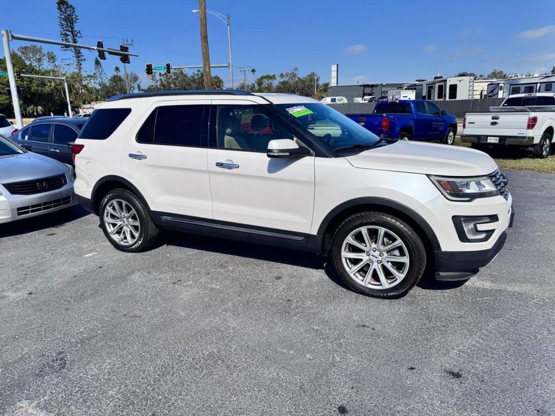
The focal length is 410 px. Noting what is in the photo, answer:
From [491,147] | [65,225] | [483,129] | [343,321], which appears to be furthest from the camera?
[491,147]

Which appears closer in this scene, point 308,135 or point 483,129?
point 308,135

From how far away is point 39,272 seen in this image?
4.69 meters

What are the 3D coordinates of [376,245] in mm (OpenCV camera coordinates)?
(899, 337, 3738)

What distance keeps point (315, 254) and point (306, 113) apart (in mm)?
1696

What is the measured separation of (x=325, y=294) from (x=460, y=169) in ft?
5.40

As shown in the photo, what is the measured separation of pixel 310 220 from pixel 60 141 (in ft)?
23.8

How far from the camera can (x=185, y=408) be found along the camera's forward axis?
8.17 feet

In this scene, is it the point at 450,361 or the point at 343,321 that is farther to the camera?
the point at 343,321

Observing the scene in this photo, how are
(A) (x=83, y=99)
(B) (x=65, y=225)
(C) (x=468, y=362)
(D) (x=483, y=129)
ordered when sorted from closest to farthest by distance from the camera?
(C) (x=468, y=362), (B) (x=65, y=225), (D) (x=483, y=129), (A) (x=83, y=99)

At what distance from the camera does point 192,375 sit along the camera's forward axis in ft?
9.18

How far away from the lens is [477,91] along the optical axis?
45.3 m

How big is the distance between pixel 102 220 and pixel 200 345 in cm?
286

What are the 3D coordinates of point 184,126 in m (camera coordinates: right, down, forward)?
(-1.02, -0.90, 4.54)

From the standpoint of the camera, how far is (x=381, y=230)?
12.1 feet

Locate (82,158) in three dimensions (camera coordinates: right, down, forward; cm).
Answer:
(-248, -62, 524)

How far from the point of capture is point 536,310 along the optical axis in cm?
354

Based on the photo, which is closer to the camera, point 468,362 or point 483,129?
point 468,362

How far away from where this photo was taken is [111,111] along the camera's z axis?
5.13m

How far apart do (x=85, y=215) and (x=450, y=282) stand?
6061mm

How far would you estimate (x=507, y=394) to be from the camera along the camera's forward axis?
254 cm

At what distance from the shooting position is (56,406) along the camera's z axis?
2529mm

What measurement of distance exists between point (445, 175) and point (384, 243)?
0.79 m
